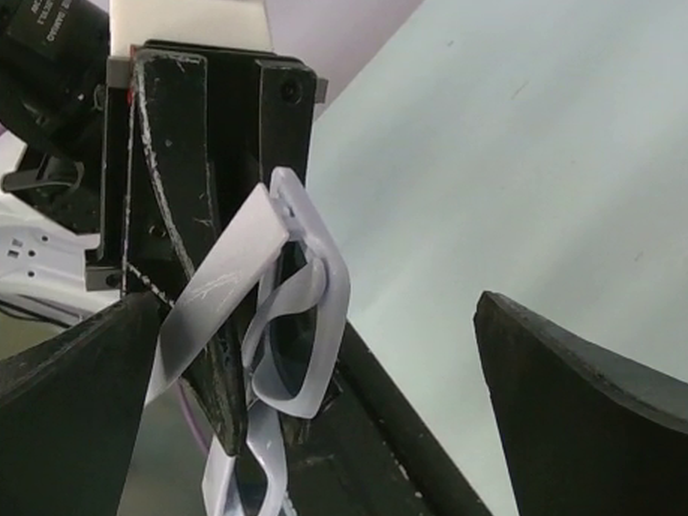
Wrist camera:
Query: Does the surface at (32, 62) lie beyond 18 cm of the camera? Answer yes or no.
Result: Yes.
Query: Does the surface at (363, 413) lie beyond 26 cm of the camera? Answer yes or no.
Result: Yes.
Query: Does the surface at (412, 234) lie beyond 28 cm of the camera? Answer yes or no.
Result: Yes.
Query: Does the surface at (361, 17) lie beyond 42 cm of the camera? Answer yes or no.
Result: Yes.
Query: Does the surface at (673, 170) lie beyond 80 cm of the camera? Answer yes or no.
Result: No.
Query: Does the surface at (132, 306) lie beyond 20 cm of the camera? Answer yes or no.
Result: No.
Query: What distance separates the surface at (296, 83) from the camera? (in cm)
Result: About 20.1 cm.
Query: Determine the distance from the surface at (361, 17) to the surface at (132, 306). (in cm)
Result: About 78.9 cm.
